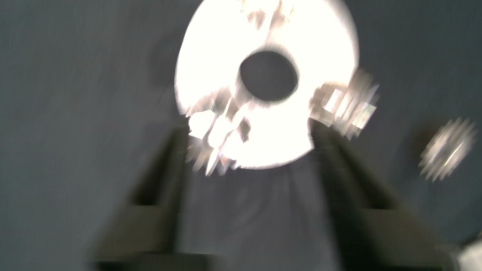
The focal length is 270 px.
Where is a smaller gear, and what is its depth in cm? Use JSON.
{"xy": [457, 146], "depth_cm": 26.2}
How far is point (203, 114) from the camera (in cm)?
21.4
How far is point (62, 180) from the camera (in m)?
0.215
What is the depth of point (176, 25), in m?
0.195
